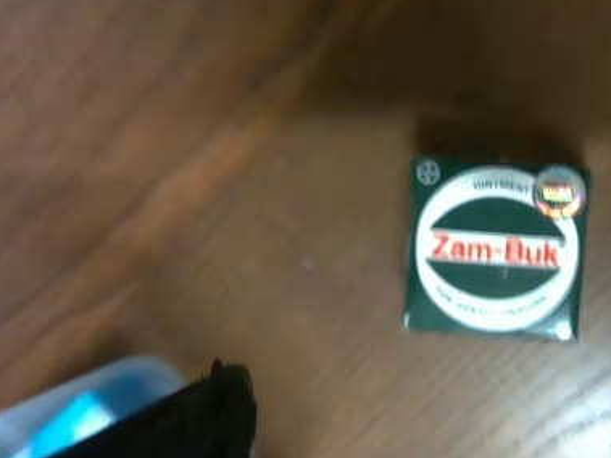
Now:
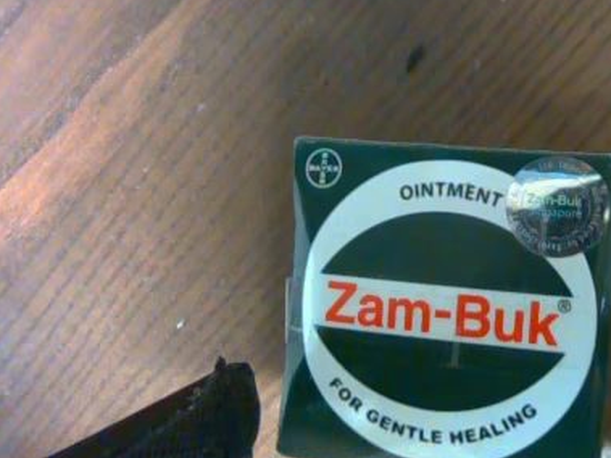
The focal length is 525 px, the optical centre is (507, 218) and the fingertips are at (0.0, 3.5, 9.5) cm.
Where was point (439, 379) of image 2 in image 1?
[496, 284]
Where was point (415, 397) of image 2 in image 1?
[482, 294]
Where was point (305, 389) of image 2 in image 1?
[420, 293]
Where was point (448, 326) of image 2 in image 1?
[501, 256]
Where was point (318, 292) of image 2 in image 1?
[427, 240]
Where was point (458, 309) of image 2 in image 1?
[506, 247]
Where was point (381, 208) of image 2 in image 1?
[462, 194]
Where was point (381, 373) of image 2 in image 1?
[463, 281]
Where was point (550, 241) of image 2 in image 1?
[554, 210]
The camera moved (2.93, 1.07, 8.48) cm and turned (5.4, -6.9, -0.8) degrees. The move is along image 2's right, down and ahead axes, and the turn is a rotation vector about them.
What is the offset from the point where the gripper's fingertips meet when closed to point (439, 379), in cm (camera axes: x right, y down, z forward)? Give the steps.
Match in image 1: (496, 284)
Lens distortion: small
Without the rotation = (496, 284) rotated by (-5.4, 6.9, 0.8) degrees = (558, 336)
Shift in x = 558 - 439 = 119 px
Pixels from centre = 558 - 507 = 51 px
Depth = (focal length * move right - pixels from centre * move ahead) / shift = (525 * 2.93 - 51 * 8.48) / 119 = (1538.25 - 432.48) / 119 = 1105.77 / 119 = 9.3 cm
Right of the camera = (x - centre x) * depth / focal length = (439 - 507) * 9.3 / 525 = -1.2 cm
Down from the camera = (y - centre y) * depth / focal length = (379 - 218) * 9.3 / 525 = 2.9 cm
Offset = (right, down, depth) - fingertips = (-1.2, 2.9, 9.3) - (0.0, 3.5, 9.5) = (-1.2, -0.6, -0.2) cm
Would the fingertips close on that exact spot? yes
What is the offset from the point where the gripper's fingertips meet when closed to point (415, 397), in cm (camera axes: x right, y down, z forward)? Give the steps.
Match in image 1: (482, 294)
Lens distortion: small
Without the rotation = (482, 294) rotated by (-5.4, 6.9, 0.8) degrees = (544, 346)
Shift in x = 544 - 415 = 129 px
Pixels from centre = 544 - 507 = 37 px
Depth = (focal length * move right - pixels from centre * move ahead) / shift = (525 * 2.93 - 37 * 8.48) / 129 = (1538.25 - 313.76) / 129 = 1224.49 / 129 = 9.5 cm
Right of the camera = (x - centre x) * depth / focal length = (415 - 507) * 9.5 / 525 = -1.7 cm
Down from the camera = (y - centre y) * depth / focal length = (397 - 218) * 9.5 / 525 = 3.2 cm
Offset = (right, down, depth) - fingertips = (-1.7, 3.2, 9.5) - (0.0, 3.5, 9.5) = (-1.7, -0.3, 0.0) cm
Would the fingertips close on that exact spot? yes
